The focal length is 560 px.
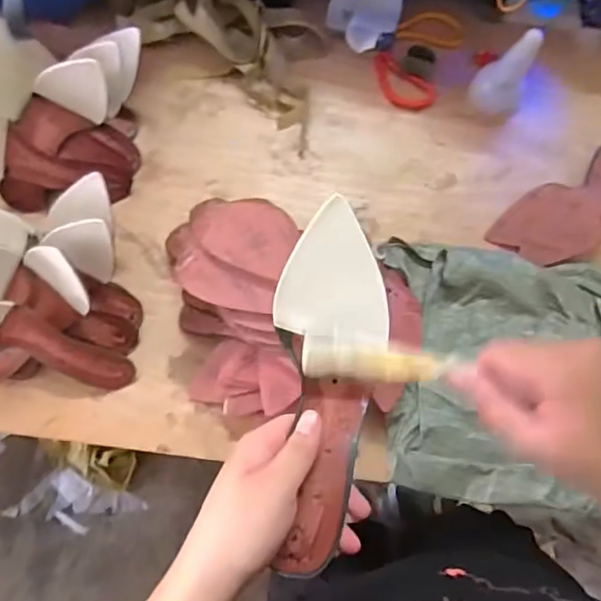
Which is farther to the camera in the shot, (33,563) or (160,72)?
(33,563)

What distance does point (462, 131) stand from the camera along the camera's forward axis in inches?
29.52

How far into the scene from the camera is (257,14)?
741 millimetres

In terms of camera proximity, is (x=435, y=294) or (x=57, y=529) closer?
(x=435, y=294)

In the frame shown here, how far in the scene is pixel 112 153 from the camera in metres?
0.68

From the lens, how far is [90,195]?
621 mm

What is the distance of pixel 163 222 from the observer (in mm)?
708

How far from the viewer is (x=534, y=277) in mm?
666

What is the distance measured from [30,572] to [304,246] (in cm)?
121.4

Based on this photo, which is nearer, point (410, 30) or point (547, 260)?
point (547, 260)

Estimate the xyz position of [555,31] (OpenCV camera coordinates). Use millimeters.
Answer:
(342, -362, 748)

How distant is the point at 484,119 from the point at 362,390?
1.682 feet

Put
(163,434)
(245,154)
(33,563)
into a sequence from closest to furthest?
1. (163,434)
2. (245,154)
3. (33,563)

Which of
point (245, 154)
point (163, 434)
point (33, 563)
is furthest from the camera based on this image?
point (33, 563)

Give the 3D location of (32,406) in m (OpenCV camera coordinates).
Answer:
(-0.307, 0.122, 0.638)

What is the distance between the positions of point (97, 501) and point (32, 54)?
3.123 ft

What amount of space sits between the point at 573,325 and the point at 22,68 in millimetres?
702

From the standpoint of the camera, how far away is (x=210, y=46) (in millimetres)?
769

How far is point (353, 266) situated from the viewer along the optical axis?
36.9cm

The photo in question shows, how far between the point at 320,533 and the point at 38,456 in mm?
1107

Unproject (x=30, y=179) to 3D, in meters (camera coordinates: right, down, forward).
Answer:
(-0.329, -0.148, 0.678)

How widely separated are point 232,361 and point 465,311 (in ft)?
0.93

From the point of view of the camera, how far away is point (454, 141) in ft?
2.44
